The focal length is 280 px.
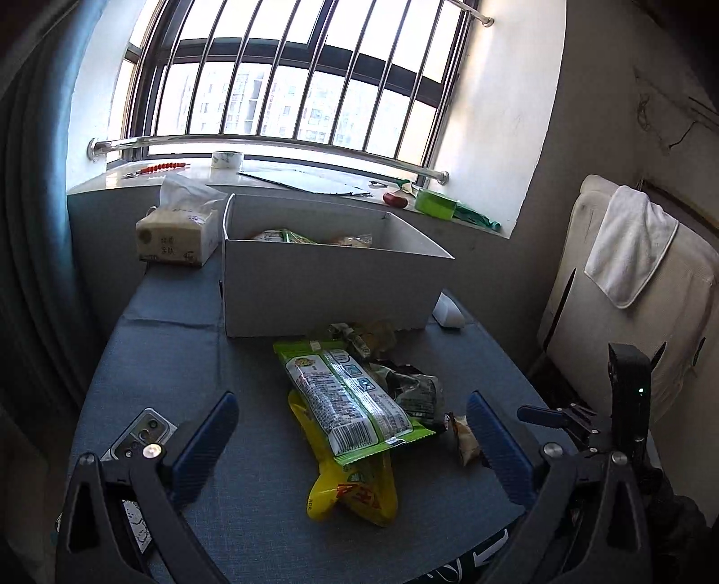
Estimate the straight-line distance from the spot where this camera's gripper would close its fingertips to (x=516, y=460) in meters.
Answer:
0.083

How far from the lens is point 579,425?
0.183 meters

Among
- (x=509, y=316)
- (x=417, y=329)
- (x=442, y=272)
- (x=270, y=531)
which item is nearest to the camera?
(x=270, y=531)

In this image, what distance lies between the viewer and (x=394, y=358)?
0.342m

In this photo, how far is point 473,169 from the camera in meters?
0.852

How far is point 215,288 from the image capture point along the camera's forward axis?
1.209 feet

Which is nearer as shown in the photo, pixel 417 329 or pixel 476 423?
pixel 476 423

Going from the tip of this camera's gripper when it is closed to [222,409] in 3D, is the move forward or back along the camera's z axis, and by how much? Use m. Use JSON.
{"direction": "back", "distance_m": 0.040}

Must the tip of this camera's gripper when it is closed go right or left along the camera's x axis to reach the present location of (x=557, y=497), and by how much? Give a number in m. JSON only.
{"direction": "right", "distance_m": 0.051}

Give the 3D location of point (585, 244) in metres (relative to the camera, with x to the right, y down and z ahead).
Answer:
(0.627, -0.181, 0.537)

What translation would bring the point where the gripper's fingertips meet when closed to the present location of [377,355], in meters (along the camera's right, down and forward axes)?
(0.026, 0.014, 0.175)

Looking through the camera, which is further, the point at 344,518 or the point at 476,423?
the point at 344,518

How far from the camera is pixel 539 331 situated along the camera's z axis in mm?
843

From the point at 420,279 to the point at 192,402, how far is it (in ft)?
0.981

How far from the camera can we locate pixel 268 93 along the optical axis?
2.183ft

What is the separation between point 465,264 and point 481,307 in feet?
0.666

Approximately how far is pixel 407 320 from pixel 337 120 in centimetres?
79.5

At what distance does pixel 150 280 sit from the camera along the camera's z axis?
0.341 m

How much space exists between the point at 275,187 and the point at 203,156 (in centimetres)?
60.5

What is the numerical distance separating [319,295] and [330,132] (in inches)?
31.09

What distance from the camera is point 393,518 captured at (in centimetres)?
17.3

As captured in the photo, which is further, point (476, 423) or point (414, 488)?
point (414, 488)

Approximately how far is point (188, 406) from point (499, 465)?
0.805 feet

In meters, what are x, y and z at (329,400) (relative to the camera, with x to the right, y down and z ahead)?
(-0.018, 0.066, 0.196)

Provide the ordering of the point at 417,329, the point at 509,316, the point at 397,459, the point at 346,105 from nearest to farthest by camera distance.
the point at 397,459 → the point at 417,329 → the point at 346,105 → the point at 509,316

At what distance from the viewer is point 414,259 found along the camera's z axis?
0.325m

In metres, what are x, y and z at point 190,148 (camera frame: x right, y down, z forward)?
(-0.597, -0.596, 0.748)
